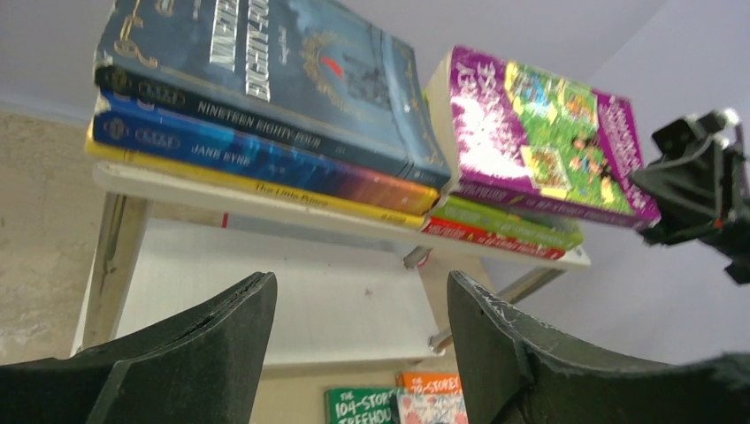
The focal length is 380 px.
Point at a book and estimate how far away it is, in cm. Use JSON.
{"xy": [538, 137], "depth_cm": 31.2}
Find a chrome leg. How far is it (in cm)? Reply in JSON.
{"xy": [126, 209], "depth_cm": 22.8}
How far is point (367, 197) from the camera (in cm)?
25.6
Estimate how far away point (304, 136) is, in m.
0.21
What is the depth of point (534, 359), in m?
0.07
